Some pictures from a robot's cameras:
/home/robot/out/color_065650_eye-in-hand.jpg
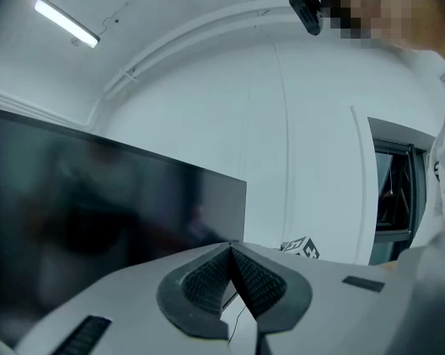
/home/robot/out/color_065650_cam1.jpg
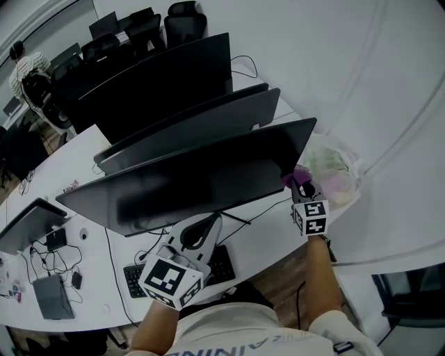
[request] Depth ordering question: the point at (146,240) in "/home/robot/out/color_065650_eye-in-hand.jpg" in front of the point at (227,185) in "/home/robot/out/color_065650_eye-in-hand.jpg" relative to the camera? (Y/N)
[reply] Y
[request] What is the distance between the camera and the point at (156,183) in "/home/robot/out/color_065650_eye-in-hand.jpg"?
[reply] 0.14 m from the camera.
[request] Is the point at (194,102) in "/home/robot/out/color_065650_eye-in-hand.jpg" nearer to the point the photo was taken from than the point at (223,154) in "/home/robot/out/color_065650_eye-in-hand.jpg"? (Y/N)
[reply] N
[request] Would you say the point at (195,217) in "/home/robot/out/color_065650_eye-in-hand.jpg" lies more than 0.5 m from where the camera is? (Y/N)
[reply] N
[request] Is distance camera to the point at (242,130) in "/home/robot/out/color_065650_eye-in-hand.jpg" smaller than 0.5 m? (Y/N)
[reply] N
